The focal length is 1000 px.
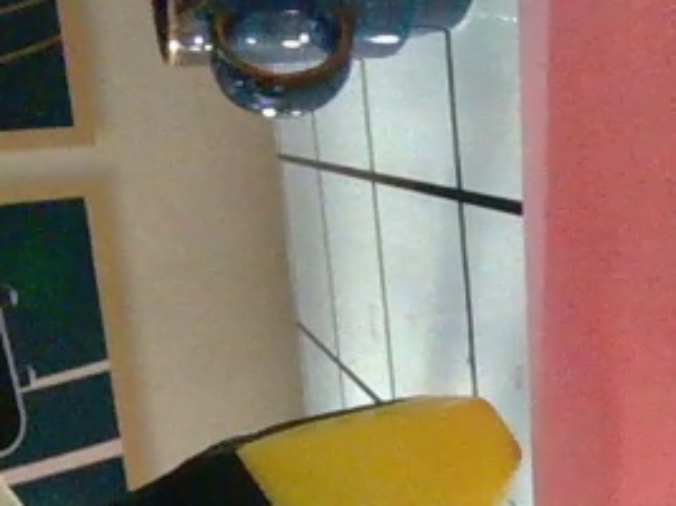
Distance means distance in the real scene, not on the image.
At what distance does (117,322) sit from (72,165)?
0.331 feet

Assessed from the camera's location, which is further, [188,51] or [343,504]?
[188,51]

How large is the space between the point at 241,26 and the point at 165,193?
41.7 centimetres

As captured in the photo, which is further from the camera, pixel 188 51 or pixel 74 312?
pixel 74 312

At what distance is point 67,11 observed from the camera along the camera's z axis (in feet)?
2.089

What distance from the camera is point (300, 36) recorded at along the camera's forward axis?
25.5cm

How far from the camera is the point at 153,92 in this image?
650mm

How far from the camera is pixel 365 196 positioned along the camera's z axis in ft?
1.383

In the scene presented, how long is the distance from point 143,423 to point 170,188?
154 mm

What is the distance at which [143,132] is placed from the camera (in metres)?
0.652

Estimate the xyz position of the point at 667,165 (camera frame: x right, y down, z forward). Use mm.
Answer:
(59, -16, 174)

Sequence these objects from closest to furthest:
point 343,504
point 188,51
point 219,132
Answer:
point 343,504
point 188,51
point 219,132

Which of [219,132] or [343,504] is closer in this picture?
[343,504]

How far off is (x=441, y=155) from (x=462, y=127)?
0.023m

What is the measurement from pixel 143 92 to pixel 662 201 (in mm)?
512

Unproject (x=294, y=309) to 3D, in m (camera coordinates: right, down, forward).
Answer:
(-0.024, 0.035, 0.625)

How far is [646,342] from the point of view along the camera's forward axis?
7.13 inches

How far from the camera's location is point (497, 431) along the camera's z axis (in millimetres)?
197

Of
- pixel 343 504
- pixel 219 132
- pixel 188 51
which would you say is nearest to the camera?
pixel 343 504

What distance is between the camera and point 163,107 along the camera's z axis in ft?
2.139

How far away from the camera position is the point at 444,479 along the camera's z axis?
0.655ft

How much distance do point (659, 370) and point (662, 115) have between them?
47 mm

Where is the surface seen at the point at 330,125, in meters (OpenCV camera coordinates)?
(-0.002, -0.058, 0.467)
